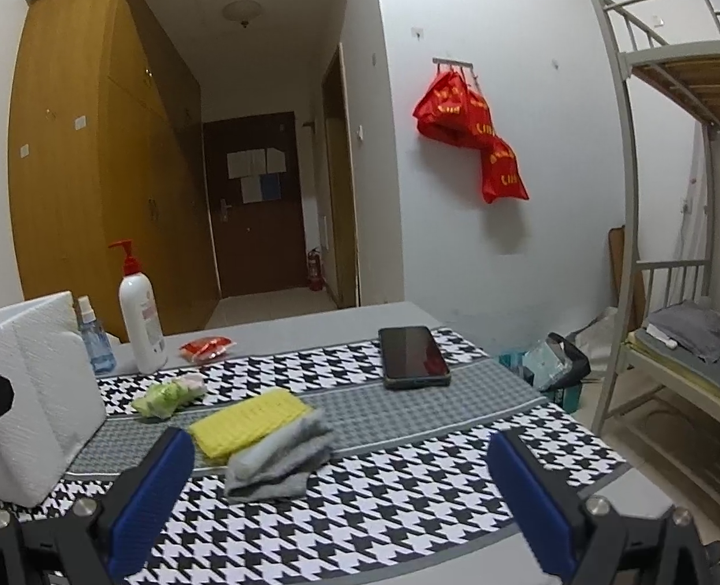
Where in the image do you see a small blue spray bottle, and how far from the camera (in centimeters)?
(94, 341), 44.3 centimeters

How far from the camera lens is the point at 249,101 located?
345.6cm

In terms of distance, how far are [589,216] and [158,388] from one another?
6.844ft

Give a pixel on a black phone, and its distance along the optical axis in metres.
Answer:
[412, 355], 0.441 metres

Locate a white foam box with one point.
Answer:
(21, 390)

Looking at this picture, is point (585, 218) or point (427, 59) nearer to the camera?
point (427, 59)

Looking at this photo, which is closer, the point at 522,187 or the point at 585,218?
the point at 522,187

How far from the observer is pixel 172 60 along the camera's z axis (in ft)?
7.050

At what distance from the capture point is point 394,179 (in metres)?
1.429

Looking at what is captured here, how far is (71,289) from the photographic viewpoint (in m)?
1.236

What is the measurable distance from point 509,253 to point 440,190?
0.464 metres

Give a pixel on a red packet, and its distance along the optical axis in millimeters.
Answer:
(207, 347), 475 millimeters

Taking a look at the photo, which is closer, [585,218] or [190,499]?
[190,499]

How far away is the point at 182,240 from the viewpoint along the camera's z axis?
254.1 cm

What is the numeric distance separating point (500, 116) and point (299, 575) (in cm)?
174.6

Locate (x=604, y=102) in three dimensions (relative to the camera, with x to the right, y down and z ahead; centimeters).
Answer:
(147.7, -118.7, 152.4)

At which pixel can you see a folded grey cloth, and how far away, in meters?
(282, 456), 0.253 meters

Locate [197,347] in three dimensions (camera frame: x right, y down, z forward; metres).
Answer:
(-0.243, 0.079, 0.487)

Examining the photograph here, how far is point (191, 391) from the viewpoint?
364mm

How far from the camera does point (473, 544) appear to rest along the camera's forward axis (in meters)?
0.178

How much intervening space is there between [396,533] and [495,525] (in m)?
0.069

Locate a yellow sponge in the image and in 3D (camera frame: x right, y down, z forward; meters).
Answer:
(250, 418), at (-0.104, 0.119, 0.311)

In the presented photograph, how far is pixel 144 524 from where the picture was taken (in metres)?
0.061
